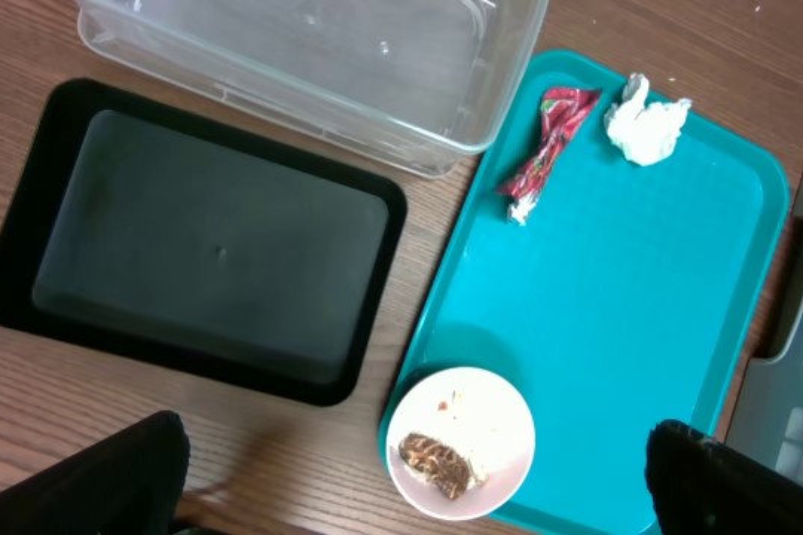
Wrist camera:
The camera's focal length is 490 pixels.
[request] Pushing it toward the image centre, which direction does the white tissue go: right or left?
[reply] Left
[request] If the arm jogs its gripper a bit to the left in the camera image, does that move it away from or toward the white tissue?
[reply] Away from
